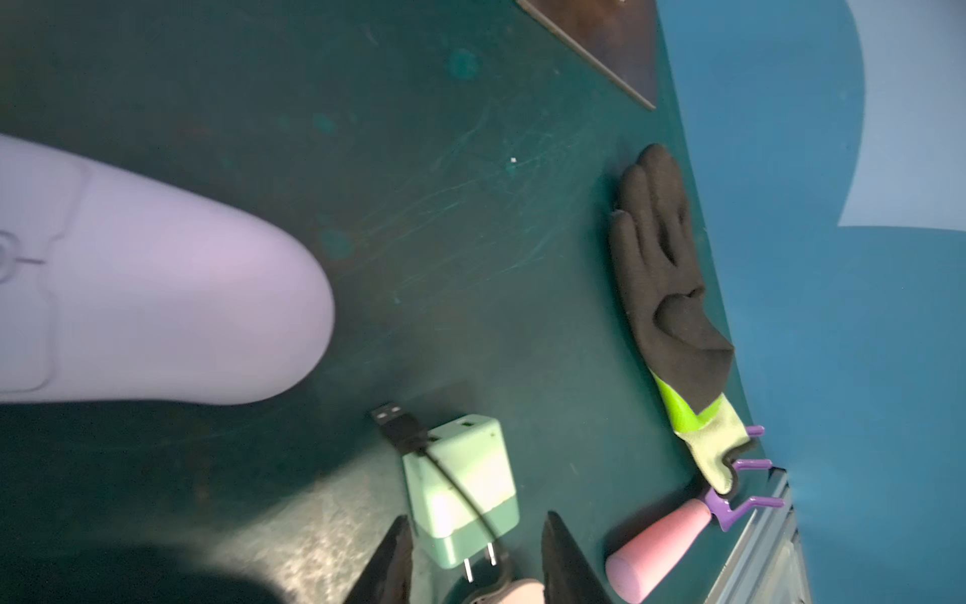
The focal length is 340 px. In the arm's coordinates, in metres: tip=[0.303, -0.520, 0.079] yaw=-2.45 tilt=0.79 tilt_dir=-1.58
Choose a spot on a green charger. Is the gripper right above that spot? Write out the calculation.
Green charger: pixel (468, 445)
Where the gripper would land: (410, 473)
Gap right in the image: about 0.022 m
Gap up in the image: about 0.009 m
Image right, in the arm's axes = (cos(yaw), sin(yaw)) = (cos(-2.45), sin(-2.45)) = (-0.770, -0.638)
Image up, in the arm's axes = (-sin(yaw), cos(yaw)) = (0.638, -0.770)
Move = gap right * image right + gap up * image up = 0.022 * (-0.770, -0.638) + 0.009 * (0.638, -0.770) = (-0.011, -0.021) m
Target = tip + move = (0.303, -0.520) + (-0.011, -0.021) = (0.292, -0.541) m
Length of the move = sqrt((-0.011)^2 + (-0.021)^2) = 0.024 m
Lined up (within 0.02 m)? 0.024 >= 0.02, so no
